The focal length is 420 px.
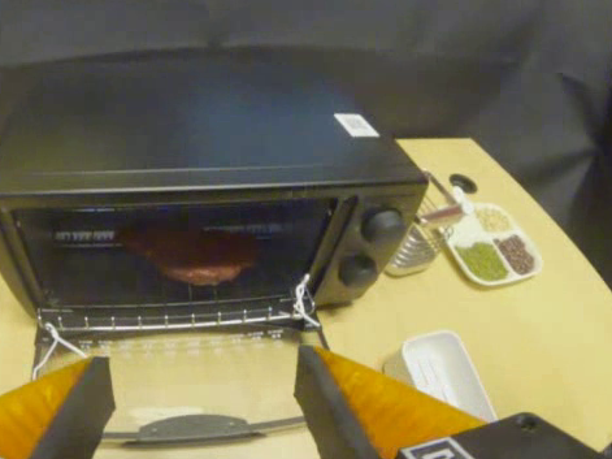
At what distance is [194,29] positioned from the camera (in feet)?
1.633

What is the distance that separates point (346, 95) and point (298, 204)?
183 millimetres

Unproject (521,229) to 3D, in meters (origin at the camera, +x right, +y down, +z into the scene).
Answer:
(0.370, 0.013, 0.640)

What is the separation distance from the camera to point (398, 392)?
0.120 metres

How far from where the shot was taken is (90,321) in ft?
1.089

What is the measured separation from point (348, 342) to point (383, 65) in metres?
0.514

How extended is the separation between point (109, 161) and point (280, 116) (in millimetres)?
167

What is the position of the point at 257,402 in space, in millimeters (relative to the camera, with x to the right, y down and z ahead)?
(-33, 178, 347)

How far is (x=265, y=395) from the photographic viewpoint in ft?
1.162

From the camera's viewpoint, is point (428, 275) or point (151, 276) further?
point (428, 275)

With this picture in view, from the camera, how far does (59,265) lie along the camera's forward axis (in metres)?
0.315

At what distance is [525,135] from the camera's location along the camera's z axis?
3.049ft

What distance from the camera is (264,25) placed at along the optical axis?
1.748 feet

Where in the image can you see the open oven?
(202, 219)

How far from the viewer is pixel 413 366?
0.413 m

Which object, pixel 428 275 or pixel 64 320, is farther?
pixel 428 275

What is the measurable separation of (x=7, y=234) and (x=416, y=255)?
1.408 feet

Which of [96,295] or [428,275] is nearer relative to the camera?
[96,295]
